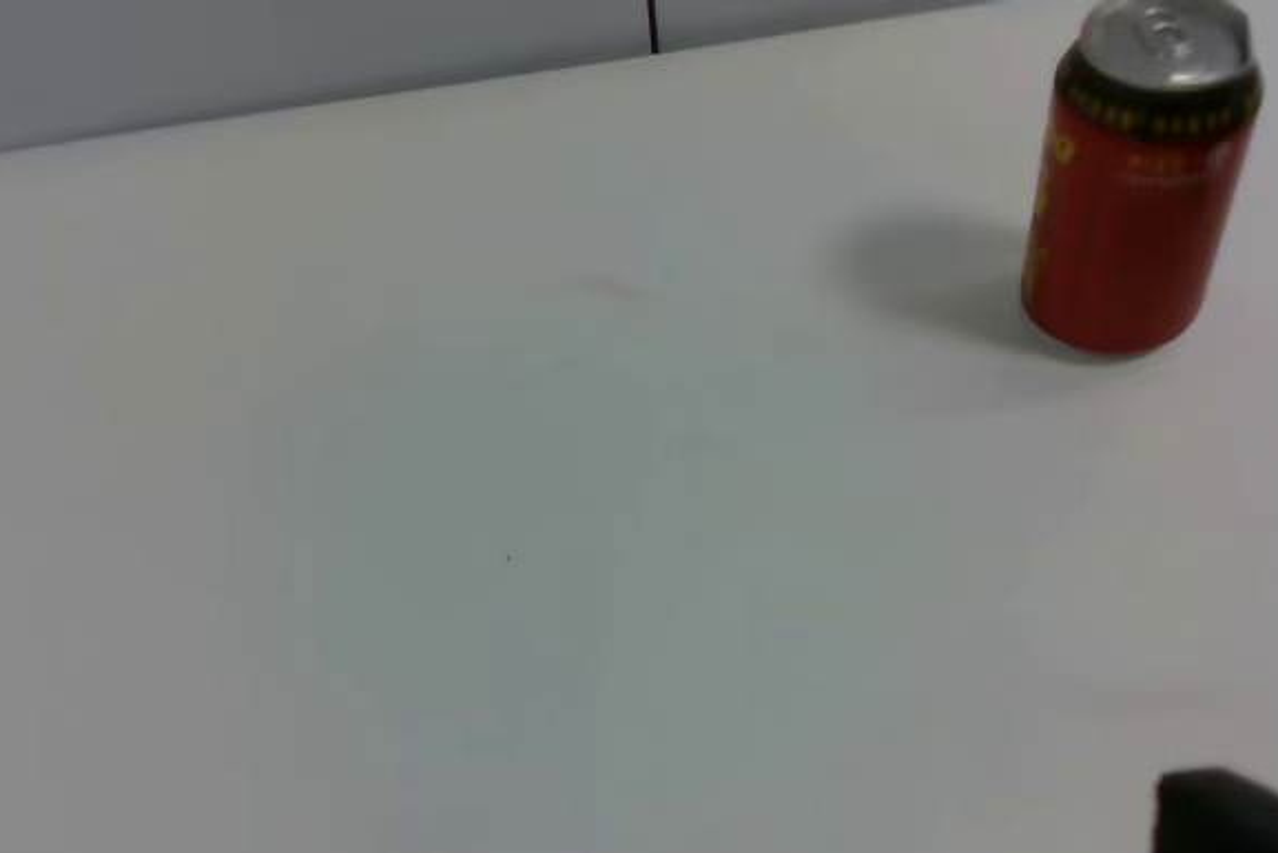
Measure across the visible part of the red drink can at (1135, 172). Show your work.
Actual span ≈ 5.8 cm
Edges: (1043, 157), (1235, 189)
Span in pixels = √((1235 − 1043)² + (189 − 157)²) = 195 px
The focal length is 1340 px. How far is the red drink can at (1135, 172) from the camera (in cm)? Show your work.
Distance = focal length × actual span ÷ span in pixels = 1340 × 5.8 ÷ 195 = 39.9 cm
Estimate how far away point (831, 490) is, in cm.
44.2
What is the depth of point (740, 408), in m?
0.47
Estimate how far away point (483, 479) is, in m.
0.46
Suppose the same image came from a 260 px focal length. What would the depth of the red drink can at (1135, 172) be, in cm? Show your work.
Distance = focal length × actual span ÷ span in pixels = 260 × 5.8 ÷ 195 = 7.7 cm
